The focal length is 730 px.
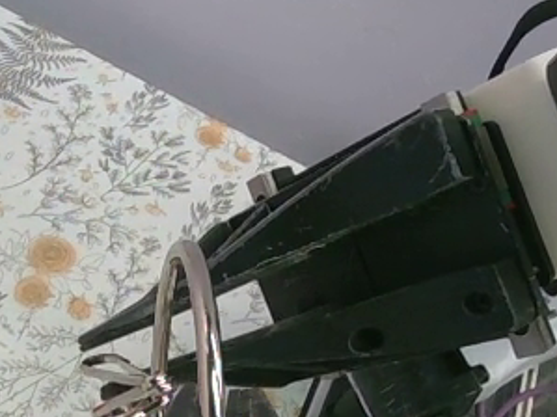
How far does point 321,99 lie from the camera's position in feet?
2.55

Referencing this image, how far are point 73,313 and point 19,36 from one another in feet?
1.08

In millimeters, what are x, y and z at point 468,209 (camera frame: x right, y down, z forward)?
(50, 1, 198)

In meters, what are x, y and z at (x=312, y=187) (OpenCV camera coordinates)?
(0.009, -0.006, 0.212)

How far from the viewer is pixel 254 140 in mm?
770

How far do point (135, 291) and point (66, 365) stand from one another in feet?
0.30

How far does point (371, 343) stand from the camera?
20.8cm

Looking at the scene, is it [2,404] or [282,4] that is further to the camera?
[282,4]

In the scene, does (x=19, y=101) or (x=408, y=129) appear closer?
(x=408, y=129)

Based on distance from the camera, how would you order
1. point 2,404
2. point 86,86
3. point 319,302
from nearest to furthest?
point 319,302 → point 2,404 → point 86,86

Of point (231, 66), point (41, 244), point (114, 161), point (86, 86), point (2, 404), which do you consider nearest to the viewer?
point (2, 404)

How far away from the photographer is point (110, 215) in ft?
2.10

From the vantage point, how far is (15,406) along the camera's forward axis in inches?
19.64

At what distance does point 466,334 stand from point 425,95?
0.57 meters

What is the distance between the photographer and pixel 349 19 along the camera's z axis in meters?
0.72

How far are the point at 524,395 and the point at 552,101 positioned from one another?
0.54m

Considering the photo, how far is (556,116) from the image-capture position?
19.1 centimetres

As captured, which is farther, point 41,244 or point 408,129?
point 41,244

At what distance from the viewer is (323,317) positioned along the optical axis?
20.7cm

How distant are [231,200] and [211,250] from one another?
1.474 feet

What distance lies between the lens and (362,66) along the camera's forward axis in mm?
742

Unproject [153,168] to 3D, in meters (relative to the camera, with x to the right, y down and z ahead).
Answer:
(-0.119, -0.037, 0.695)

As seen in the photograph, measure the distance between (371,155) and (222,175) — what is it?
525mm
